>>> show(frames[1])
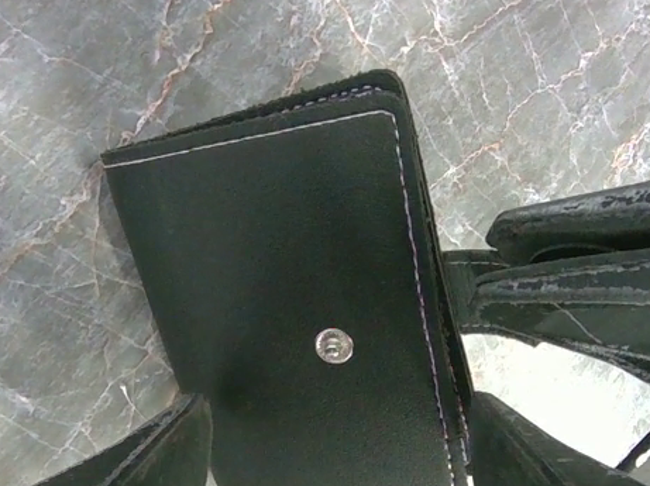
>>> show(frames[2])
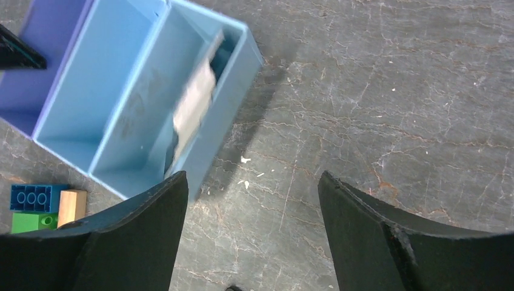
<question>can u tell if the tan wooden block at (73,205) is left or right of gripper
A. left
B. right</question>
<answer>A.</answer>
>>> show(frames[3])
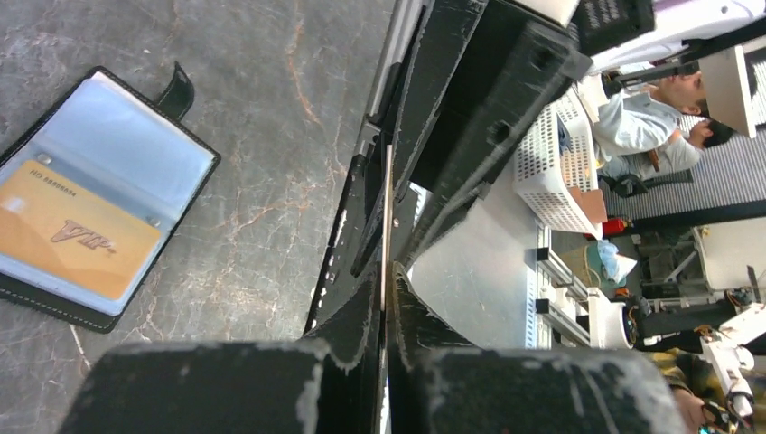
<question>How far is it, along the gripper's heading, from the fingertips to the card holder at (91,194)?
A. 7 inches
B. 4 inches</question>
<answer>B.</answer>
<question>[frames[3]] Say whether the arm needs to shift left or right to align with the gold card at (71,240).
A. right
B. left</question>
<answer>B.</answer>
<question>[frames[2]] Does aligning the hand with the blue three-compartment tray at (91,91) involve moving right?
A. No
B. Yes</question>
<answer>A.</answer>
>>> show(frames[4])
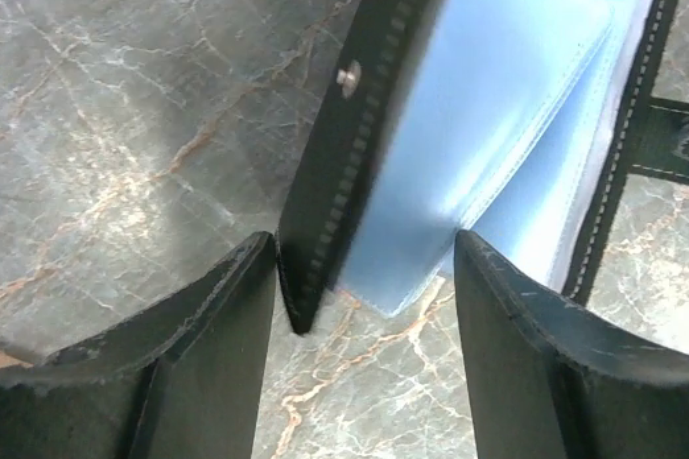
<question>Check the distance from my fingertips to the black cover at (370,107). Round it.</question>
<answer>2 inches</answer>
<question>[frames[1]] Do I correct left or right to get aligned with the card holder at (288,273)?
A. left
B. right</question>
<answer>A.</answer>
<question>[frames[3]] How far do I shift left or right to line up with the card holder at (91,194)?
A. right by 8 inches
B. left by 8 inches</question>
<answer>B.</answer>
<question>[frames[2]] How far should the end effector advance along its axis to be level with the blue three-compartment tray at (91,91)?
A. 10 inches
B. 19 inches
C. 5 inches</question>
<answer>C.</answer>
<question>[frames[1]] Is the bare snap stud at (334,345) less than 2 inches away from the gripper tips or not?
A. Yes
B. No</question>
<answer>A.</answer>
